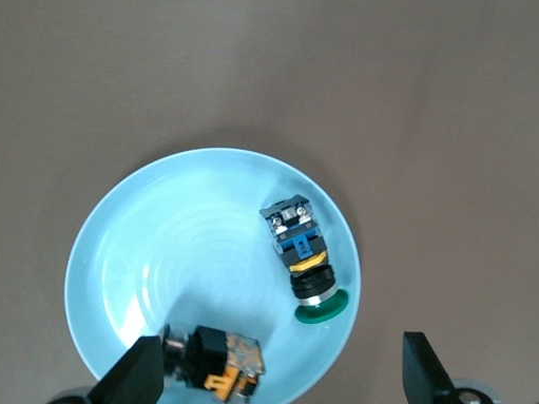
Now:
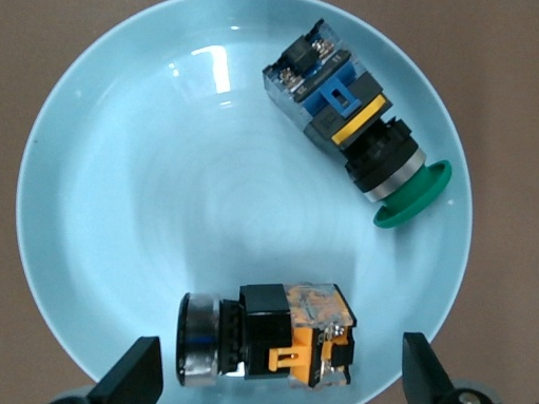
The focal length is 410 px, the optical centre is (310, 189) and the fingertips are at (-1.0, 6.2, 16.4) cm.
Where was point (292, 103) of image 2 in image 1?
[275, 241]
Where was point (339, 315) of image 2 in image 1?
[255, 365]
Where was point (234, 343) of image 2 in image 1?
[190, 365]
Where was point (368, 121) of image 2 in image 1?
[313, 266]
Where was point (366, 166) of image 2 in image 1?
[302, 286]
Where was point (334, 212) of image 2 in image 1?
[272, 296]
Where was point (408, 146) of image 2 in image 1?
[330, 282]
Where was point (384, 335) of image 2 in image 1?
[276, 380]
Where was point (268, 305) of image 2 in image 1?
[215, 346]
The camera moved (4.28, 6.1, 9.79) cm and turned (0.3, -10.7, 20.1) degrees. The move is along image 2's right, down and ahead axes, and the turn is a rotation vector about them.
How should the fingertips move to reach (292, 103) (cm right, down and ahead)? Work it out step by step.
Match in image 1: (275, 241)
Lens distortion: small
Corrected for the turn = (275, 241) rotated by (-0.3, 10.7, -20.1) degrees = (371, 239)
Shift in y = 239 − 103 = 136 px
Pixels from centre = 239 − 189 = 50 px
Depth = (focal length × move down − pixels from centre × move ahead) / shift = (410 × 6.1 − 50 × 9.79) / 136 = (2501 − 489.5) / 136 = 2011.5 / 136 = 14.8 cm
Right of the camera = (x − centre x) × depth / focal length = (292 − 310) × 14.8 / 410 = -0.6 cm
Down from the camera = (y − centre y) × depth / focal length = (103 − 189) × 14.8 / 410 = -3.1 cm
From the fingertips = (right, down, depth) − fingertips = (-0.6, -3.1, 14.8) − (-1.0, 6.2, 16.4) = (0.4, -9.3, -1.6) cm
Would closing now pinch that exact spot? no
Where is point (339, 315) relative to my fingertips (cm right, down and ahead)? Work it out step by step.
Match in image 1: (255, 365)
Lens distortion: small
Corrected for the turn = (255, 365) rotated by (-0.3, 10.7, -20.1) degrees = (395, 364)
Shift in x = 395 − 339 = 56 px
Pixels from centre = 395 − 310 = 85 px
Depth = (focal length × move right − pixels from centre × move ahead) / shift = (410 × 4.28 − 85 × 9.79) / 56 = (1754.8 − 832.15) / 56 = 922.65 / 56 = 16.5 cm
Right of the camera = (x − centre x) × depth / focal length = (339 − 310) × 16.5 / 410 = 1.2 cm
Down from the camera = (y − centre y) × depth / focal length = (315 − 189) × 16.5 / 410 = 5.1 cm
From the fingertips = (right, down, depth) − fingertips = (1.2, 5.1, 16.5) − (-1.0, 6.2, 16.4) = (2.2, -1.1, 0.1) cm
Would closing now pinch that exact spot? maybe
